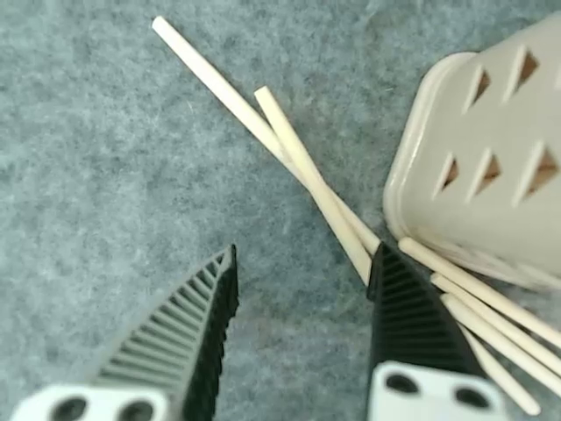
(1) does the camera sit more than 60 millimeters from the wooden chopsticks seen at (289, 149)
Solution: yes
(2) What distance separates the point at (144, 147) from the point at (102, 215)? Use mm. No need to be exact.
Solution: distance from the point at (144, 147) to the point at (102, 215) is roughly 28 millimeters
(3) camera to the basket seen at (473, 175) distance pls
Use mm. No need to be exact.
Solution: Looking through the camera, the basket seen at (473, 175) is about 100 millimeters away.
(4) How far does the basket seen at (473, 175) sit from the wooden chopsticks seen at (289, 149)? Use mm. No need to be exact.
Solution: Measured point to point, the wooden chopsticks seen at (289, 149) and the basket seen at (473, 175) are 60 millimeters apart.
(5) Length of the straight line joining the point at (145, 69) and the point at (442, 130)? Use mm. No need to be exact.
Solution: Straight-line distance, the point at (145, 69) to the point at (442, 130): 102 millimeters.
